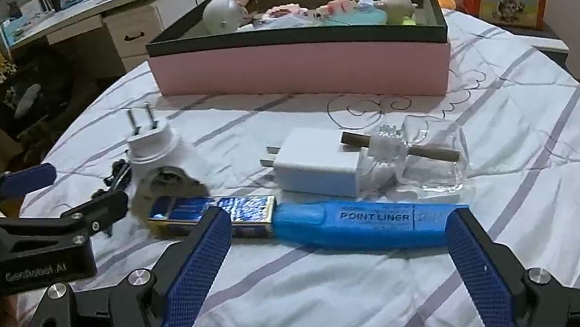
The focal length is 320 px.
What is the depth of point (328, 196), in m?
0.183
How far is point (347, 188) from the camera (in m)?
0.177
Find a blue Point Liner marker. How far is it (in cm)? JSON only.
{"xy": [338, 225], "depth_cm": 15.2}
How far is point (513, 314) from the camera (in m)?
0.060
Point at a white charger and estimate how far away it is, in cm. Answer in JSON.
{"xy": [312, 162], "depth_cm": 17.8}
